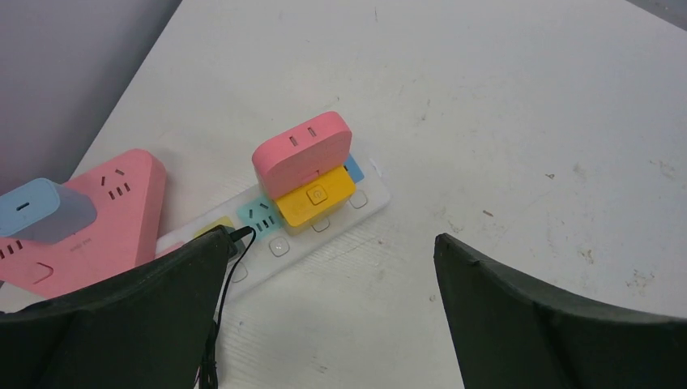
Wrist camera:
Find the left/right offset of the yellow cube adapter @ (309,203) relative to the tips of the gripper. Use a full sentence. To be in line with the yellow cube adapter @ (309,203), the fingertips should slide 0.8 inches to the left.
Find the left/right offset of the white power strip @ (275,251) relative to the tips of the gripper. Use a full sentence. To be in line with the white power strip @ (275,251), the fingertips should slide 2.1 inches to the left.
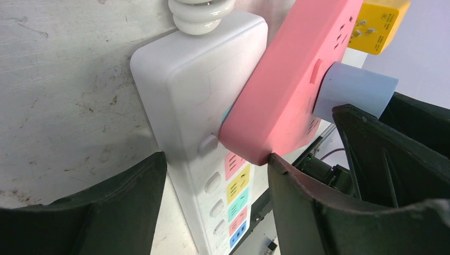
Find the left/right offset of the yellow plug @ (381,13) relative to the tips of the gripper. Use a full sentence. To be in line with the yellow plug @ (381,13), the fingertips should slide 8.0 inches to the right.
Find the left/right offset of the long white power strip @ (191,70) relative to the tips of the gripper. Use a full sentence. To be in line with the long white power strip @ (191,70), the fingertips should slide 0.4 inches to the left.
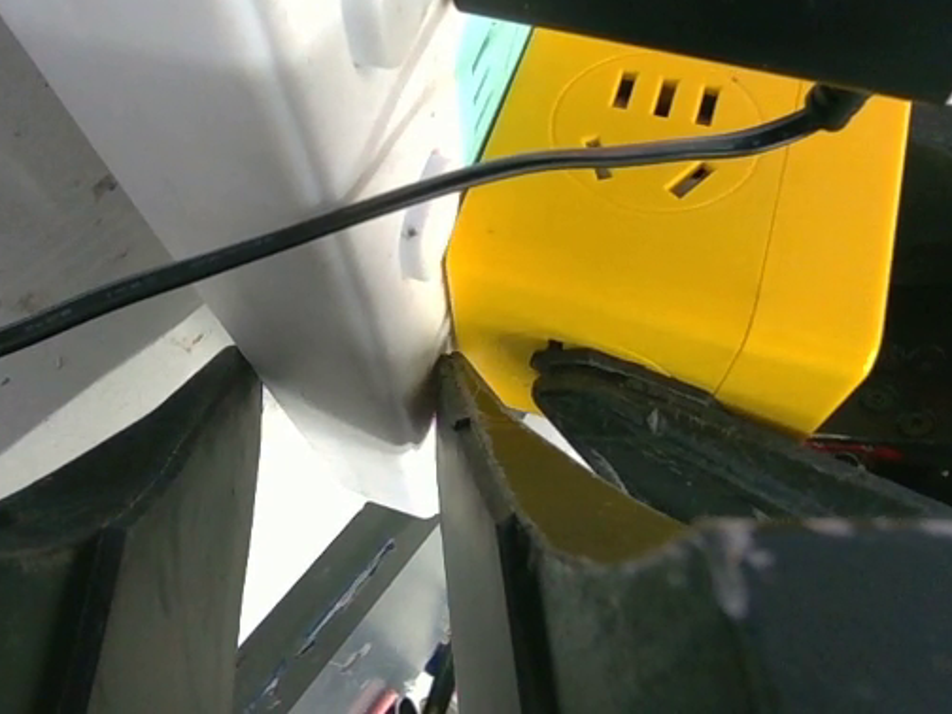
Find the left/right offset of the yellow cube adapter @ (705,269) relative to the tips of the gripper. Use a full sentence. To be in line with the yellow cube adapter @ (705,269), the fingertips should slide 2.0 inches to the right.
